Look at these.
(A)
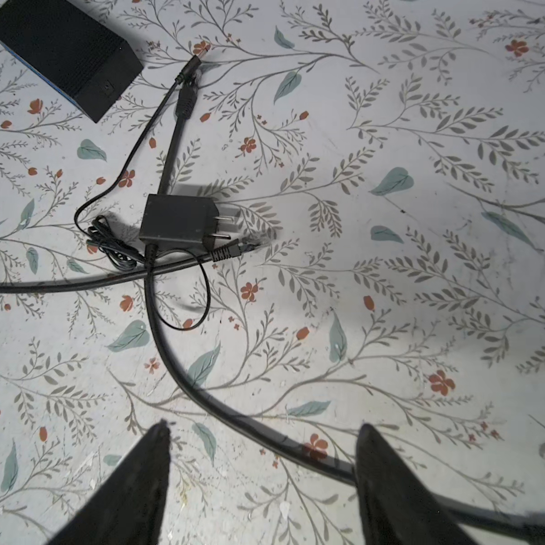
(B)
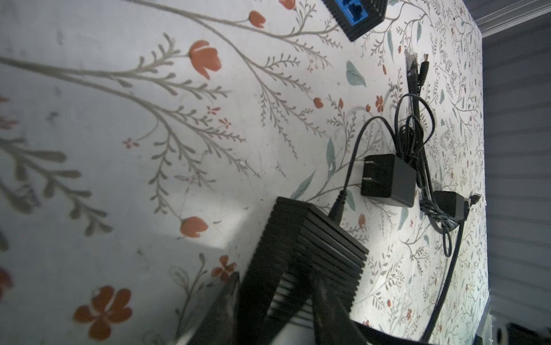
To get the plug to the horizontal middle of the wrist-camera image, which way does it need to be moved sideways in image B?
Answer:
left
